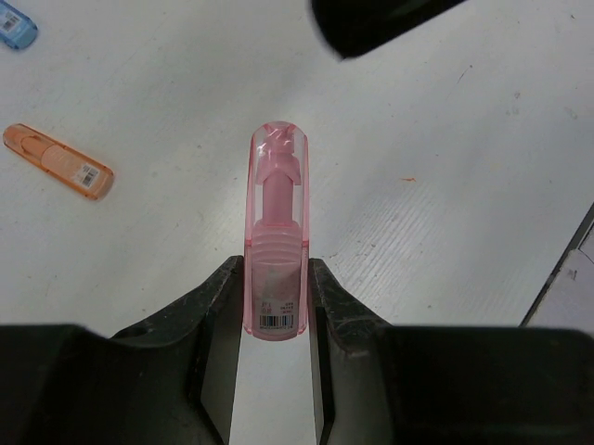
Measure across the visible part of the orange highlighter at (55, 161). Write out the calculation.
Physical size ≈ 2.3 cm
Endpoints: (49, 172), (65, 145)
Size in the image = sqrt((65 - 49)^2 + (172 - 145)^2) = 31 px
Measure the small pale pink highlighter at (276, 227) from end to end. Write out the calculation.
Physical size ≈ 8.5 cm
Endpoints: (274, 340), (279, 122)
Size in the image = sqrt((279 - 274)^2 + (340 - 122)^2) = 218 px
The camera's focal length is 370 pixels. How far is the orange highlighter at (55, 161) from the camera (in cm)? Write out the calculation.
Distance from the camera = focal length * physical size / size in the image = 370 * 2.3 / 31 = 27.5 cm
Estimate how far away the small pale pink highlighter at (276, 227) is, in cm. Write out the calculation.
Distance from the camera = focal length * physical size / size in the image = 370 * 8.5 / 218 = 14.4 cm
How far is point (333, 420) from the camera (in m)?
0.07
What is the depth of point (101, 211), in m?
0.28
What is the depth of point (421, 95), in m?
0.31
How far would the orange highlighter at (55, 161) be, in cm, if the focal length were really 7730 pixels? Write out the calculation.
Distance from the camera = focal length * physical size / size in the image = 7730 * 2.3 / 31 = 573.5 cm
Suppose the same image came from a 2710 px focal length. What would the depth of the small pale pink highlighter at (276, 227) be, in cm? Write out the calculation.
Distance from the camera = focal length * physical size / size in the image = 2710 * 8.5 / 218 = 105.7 cm
